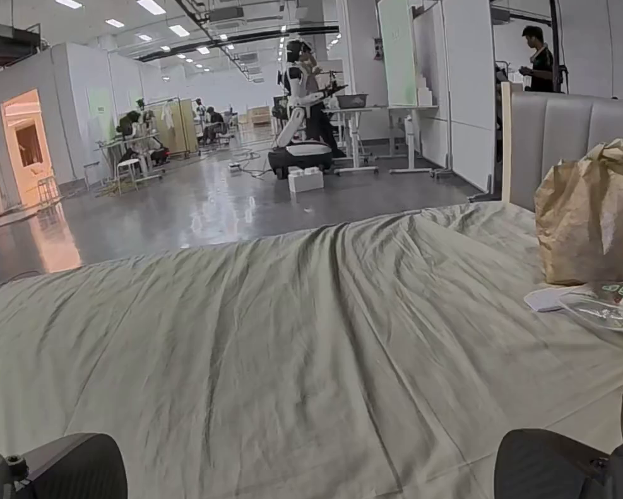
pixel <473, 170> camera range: 2.8 metres
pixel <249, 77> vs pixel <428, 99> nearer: Pixel <428, 99>
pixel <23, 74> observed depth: 5.1 metres
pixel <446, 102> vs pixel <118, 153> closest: Pixel <446, 102>
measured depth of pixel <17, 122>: 5.4 metres
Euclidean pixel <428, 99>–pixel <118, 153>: 5.3 metres
